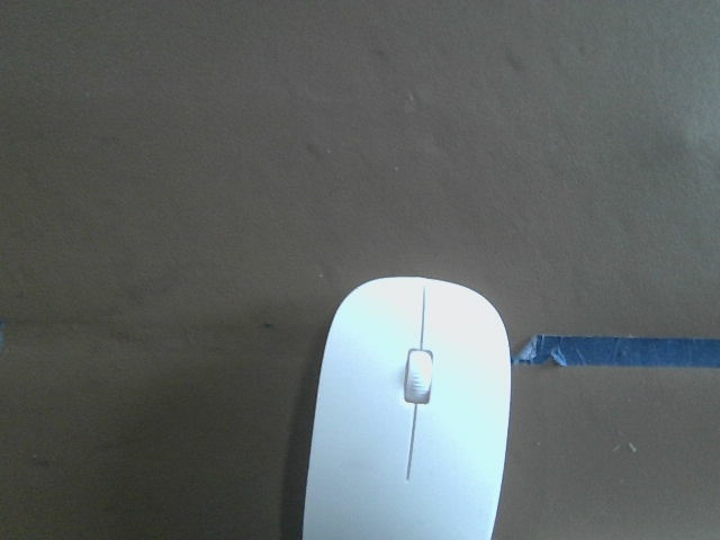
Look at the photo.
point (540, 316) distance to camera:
7 in.
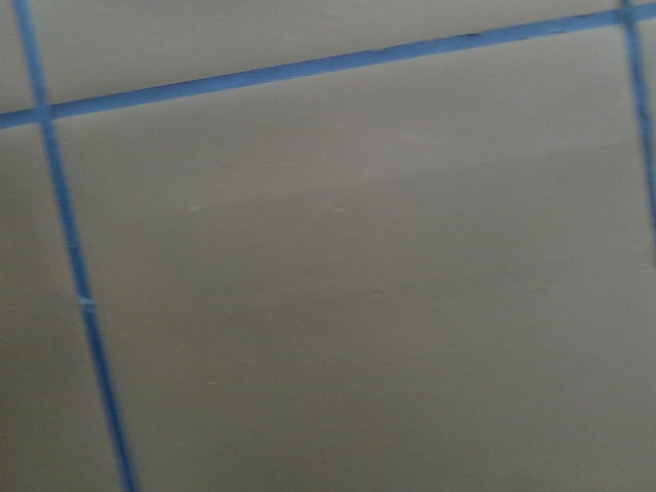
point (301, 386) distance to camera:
13 in.
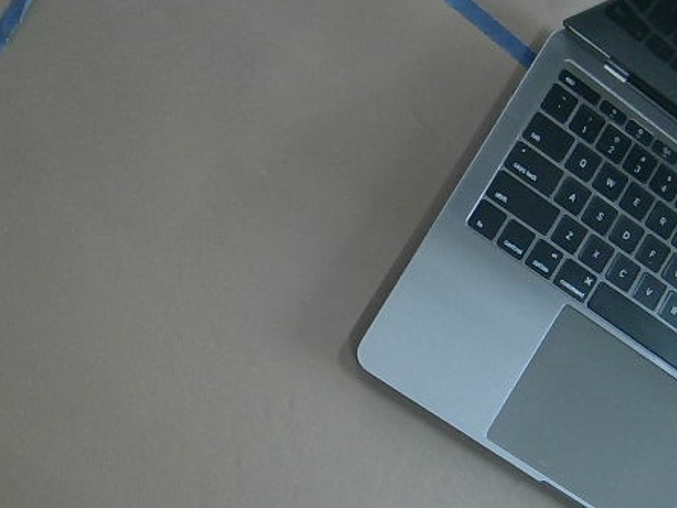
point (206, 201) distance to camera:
14 in.
